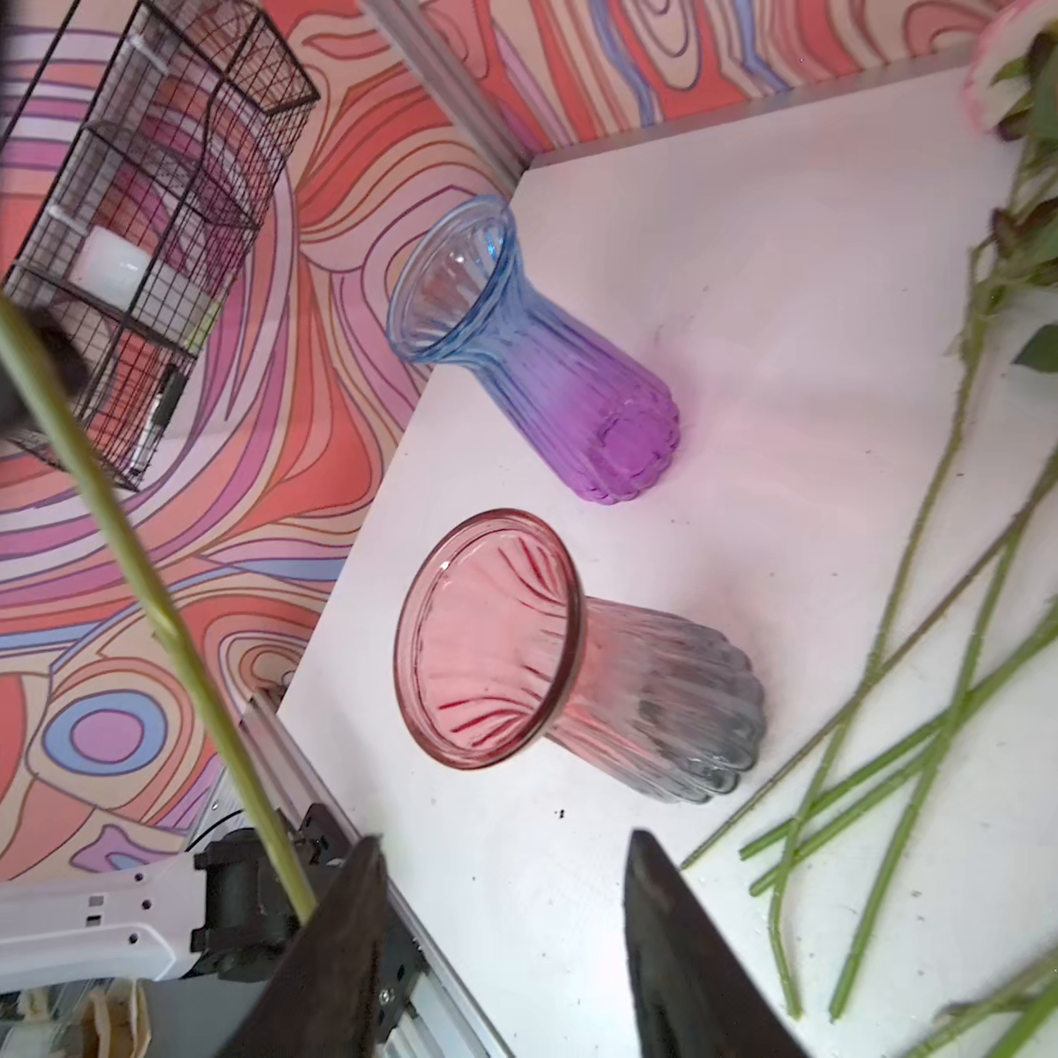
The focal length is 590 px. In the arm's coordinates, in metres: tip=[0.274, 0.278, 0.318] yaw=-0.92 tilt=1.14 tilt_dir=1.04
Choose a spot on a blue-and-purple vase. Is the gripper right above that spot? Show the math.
Blue-and-purple vase: at (532, 358)
Going straight down, the gripper lands at: (876, 883)
Gap right in the image ≈ -0.081 m
Gap up in the image ≈ 0.268 m
Image right, in the arm's axes = (cos(yaw), sin(yaw)) = (cos(-0.92), sin(-0.92)) = (0.606, -0.796)
Image up, in the arm's axes = (-sin(yaw), cos(yaw)) = (0.796, 0.606)
Move = gap right * image right + gap up * image up = -0.081 * (0.606, -0.796) + 0.268 * (0.796, 0.606) = (0.164, 0.227) m
New position = tip + move = (0.274, 0.278) + (0.164, 0.227) = (0.438, 0.505) m
Length of the move = sqrt(0.164^2 + 0.227^2) = 0.280 m
Lined up (within 0.02 m)? 0.280 >= 0.02, so no
